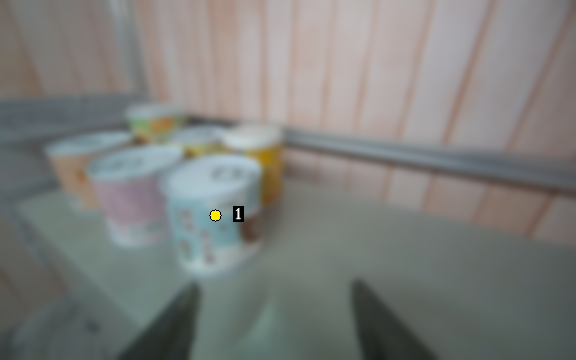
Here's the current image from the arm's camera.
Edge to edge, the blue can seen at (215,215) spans 6.3 cm.
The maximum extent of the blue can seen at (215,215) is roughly 9.2 cm.
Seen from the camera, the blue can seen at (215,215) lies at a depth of 12.8 cm.
